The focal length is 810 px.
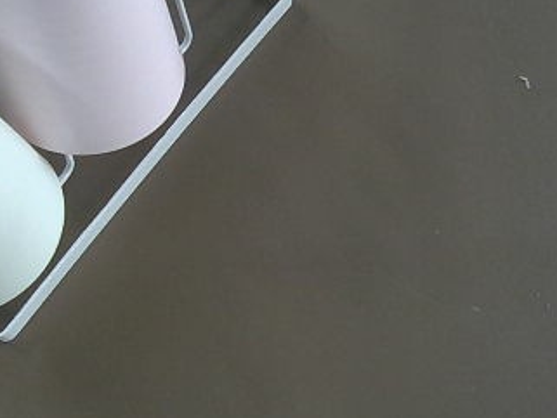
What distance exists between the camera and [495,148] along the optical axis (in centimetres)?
41.0

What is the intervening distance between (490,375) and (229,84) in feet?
0.637

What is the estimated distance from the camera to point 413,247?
0.394m

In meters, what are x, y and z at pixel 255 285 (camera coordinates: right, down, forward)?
(-0.011, 0.037, 0.388)

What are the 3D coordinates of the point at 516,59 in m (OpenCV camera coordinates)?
(0.125, -0.078, 0.425)

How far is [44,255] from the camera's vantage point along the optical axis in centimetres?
29.7

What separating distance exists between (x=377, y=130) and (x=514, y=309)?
0.112m

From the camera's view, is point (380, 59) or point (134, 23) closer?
point (134, 23)

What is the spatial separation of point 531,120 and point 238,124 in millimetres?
151

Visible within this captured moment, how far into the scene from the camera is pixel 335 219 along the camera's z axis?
1.306 feet

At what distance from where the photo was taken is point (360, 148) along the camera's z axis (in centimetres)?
40.9

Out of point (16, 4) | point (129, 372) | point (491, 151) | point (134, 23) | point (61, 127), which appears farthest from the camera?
point (491, 151)

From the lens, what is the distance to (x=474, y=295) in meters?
0.388

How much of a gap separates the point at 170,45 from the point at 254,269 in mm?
125

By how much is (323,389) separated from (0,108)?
0.187 meters

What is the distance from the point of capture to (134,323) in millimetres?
381

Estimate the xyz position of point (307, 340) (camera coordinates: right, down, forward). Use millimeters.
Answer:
(14, 63, 380)

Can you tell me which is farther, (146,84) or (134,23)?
(146,84)

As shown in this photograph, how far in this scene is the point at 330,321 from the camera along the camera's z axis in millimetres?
383

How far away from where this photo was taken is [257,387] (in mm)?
373

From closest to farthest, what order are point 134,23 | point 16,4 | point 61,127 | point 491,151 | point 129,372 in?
point 16,4
point 134,23
point 61,127
point 129,372
point 491,151

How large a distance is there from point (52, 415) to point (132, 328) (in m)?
0.053

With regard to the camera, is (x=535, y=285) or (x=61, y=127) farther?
(x=535, y=285)
